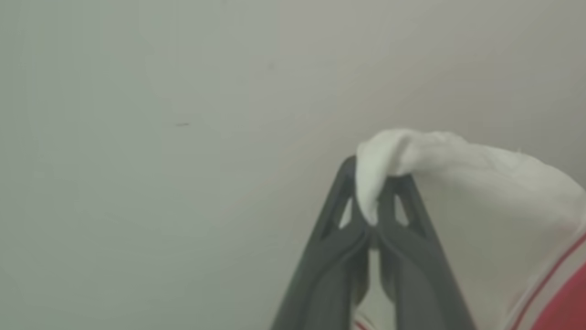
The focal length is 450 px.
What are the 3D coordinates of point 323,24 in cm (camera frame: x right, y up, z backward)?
(2.3, 10.8, -33.7)

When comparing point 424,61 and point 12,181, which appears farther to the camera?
point 12,181

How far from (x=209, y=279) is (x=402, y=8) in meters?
0.309

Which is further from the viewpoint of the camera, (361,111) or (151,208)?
(151,208)

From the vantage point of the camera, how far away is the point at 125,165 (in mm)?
403

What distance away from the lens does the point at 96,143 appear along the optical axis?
0.394m

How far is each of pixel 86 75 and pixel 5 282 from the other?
0.227 meters

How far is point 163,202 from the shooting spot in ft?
1.377

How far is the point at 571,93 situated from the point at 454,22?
0.133m

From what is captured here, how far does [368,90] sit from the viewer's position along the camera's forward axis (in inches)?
14.19

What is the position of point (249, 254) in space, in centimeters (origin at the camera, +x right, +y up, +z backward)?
(-3.8, -8.3, -44.4)

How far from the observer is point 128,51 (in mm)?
356

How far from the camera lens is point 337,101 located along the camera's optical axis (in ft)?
1.202

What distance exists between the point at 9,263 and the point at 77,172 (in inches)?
4.79

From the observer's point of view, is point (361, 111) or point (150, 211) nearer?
point (361, 111)

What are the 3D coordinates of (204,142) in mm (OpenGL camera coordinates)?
(-71, 20, -390)

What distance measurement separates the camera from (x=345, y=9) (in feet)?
1.086

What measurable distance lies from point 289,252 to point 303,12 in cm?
22.5

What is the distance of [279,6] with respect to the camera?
33.3 cm

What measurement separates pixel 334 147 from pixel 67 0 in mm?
222

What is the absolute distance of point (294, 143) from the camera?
1.268 feet
